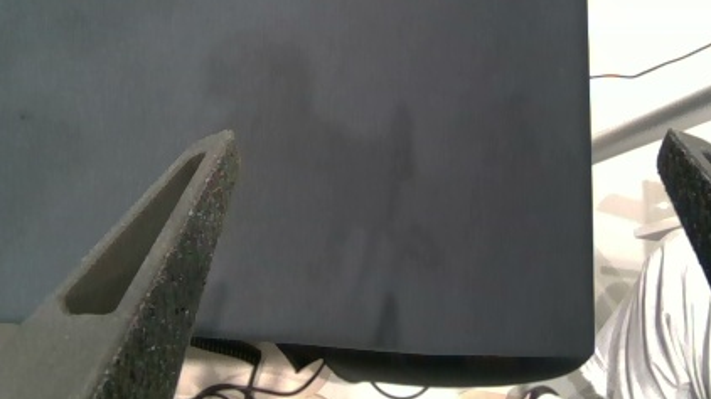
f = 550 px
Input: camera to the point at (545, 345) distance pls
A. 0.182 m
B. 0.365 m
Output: B
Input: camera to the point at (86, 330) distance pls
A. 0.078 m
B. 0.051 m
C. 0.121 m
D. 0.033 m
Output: A
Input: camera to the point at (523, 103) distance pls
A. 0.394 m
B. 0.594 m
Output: A
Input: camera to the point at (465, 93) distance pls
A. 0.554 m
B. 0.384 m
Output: B
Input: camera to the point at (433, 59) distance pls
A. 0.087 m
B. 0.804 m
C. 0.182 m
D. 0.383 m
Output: D
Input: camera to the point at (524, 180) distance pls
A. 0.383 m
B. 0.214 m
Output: A
